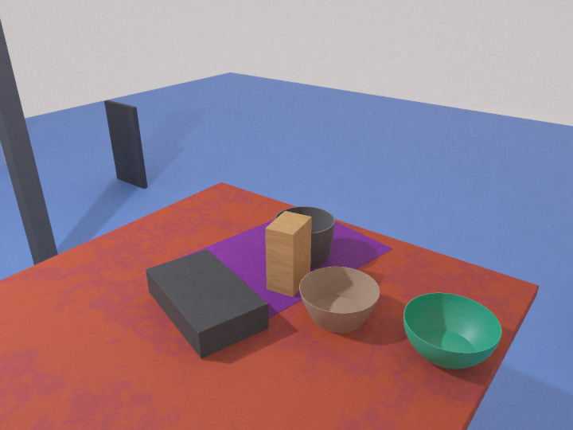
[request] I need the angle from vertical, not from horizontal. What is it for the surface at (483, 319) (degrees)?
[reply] 17
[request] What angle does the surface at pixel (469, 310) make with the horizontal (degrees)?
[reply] 73
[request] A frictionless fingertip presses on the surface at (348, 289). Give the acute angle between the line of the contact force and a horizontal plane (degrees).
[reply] 24
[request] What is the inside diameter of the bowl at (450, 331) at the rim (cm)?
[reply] 15.6
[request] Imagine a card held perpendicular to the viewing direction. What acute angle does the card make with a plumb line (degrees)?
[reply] 27
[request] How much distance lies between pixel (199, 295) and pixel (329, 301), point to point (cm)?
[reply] 25.4
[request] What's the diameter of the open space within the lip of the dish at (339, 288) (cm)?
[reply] 14.6
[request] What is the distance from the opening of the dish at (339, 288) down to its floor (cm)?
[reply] 5.7
